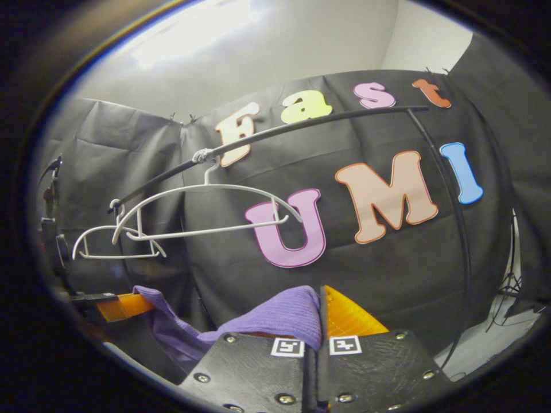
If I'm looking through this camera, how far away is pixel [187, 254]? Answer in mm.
About 737 mm.

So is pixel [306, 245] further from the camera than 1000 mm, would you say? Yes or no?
No.

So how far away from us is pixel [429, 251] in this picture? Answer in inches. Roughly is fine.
About 18 in.

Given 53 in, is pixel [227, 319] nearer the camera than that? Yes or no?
Yes.

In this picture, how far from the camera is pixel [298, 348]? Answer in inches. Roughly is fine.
About 2 in.

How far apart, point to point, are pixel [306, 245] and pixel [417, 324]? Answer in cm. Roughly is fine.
About 60 cm.

